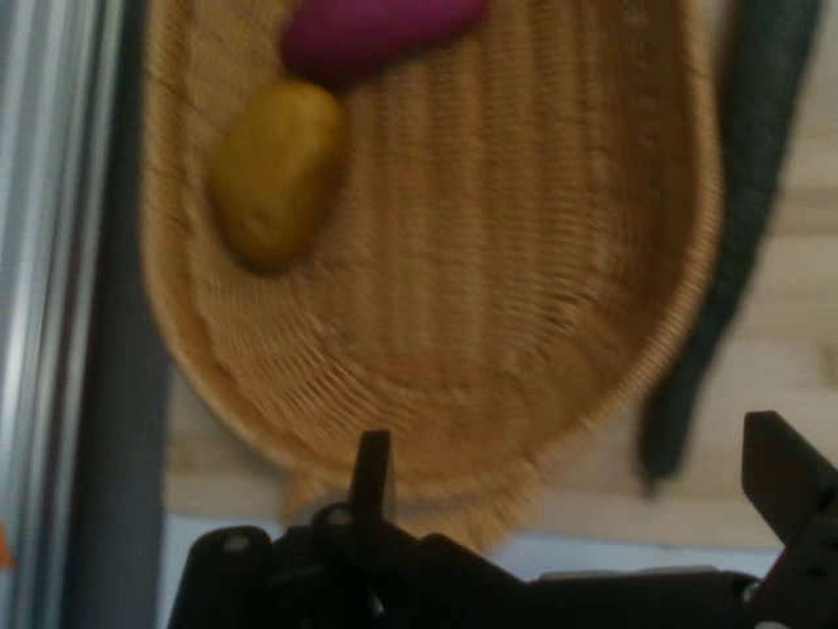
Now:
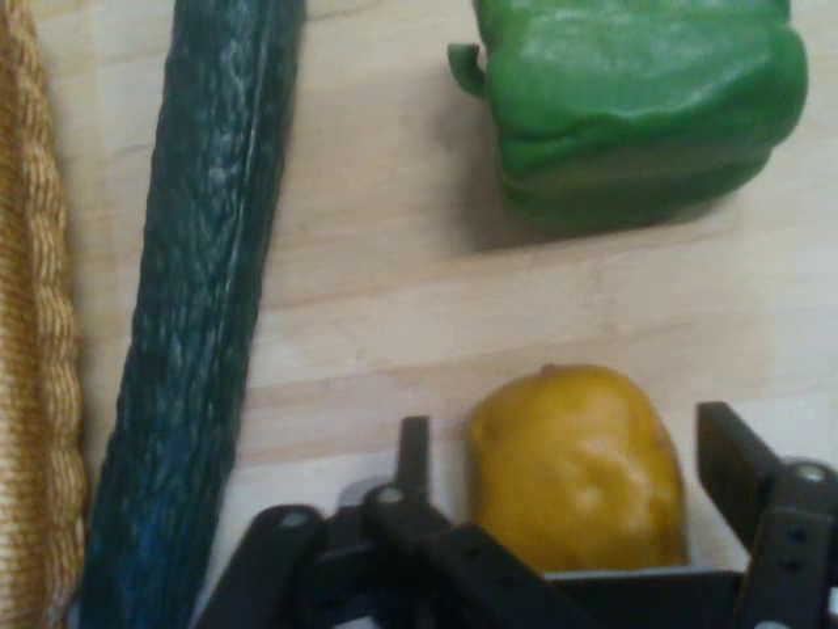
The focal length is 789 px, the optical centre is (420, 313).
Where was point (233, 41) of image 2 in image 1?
out of view
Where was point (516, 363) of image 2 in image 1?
out of view
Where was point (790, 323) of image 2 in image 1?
out of view
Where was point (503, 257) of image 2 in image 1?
out of view
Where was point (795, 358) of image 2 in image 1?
out of view
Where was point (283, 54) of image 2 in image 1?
out of view
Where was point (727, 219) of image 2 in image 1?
out of view
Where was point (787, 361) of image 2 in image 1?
out of view
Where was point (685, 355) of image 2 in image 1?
out of view
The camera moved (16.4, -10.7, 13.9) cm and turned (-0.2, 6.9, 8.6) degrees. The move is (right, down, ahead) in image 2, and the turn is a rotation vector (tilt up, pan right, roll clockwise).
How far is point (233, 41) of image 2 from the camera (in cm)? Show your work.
Same point in image 1: out of view, so can't triangulate
Depth ≈ 23.2 cm
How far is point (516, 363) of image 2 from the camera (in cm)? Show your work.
Same point in image 1: out of view, so can't triangulate
Depth ≈ 23.9 cm
